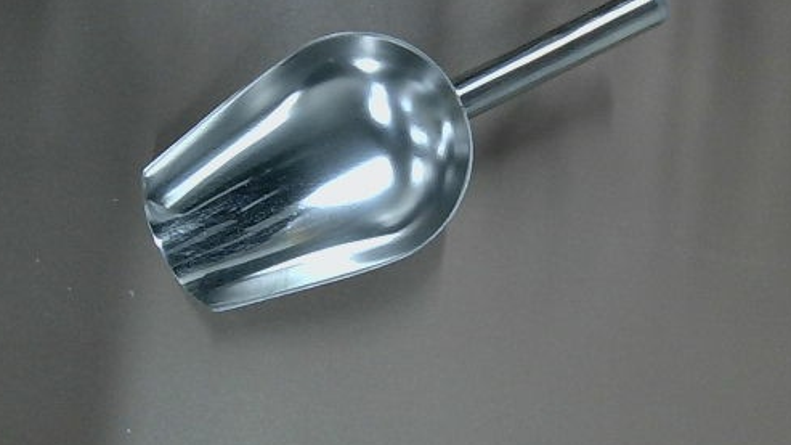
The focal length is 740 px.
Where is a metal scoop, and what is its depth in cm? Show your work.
Position in the image: (315, 187)
Opposite edges: (358, 32), (459, 203)
Apparent size = √((459 - 358)² + (203 - 32)²) = 199 px
Actual size ≈ 8.5 cm
Depth = focal length · actual size / apparent size = 740 · 8.5 / 199 = 31.6 cm
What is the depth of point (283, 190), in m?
0.328
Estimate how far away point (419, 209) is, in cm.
32.6
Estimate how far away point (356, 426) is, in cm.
35.3
